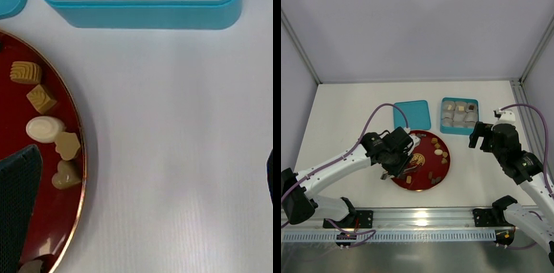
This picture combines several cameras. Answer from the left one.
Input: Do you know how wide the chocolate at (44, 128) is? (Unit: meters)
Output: 0.026 meters
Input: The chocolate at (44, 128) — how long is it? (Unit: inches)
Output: 1.5 inches
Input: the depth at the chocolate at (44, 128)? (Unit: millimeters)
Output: 362 millimeters
